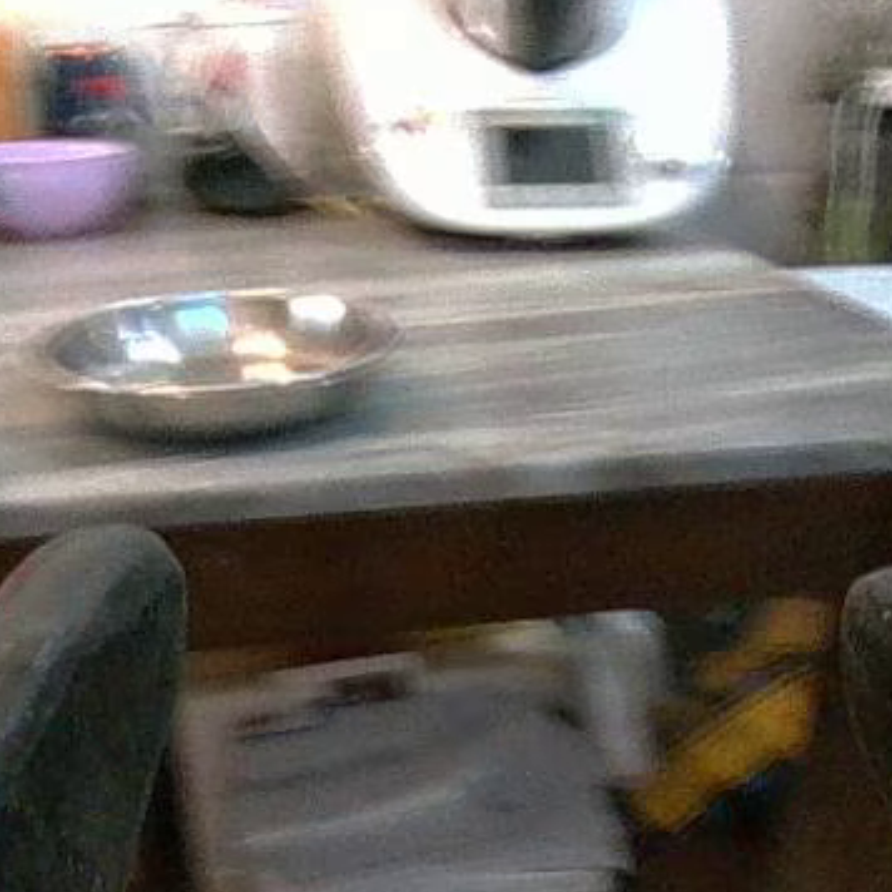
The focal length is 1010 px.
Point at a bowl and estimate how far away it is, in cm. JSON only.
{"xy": [186, 367], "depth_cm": 46.3}
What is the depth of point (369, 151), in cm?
75.1
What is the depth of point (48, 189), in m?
0.76
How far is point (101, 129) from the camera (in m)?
0.87
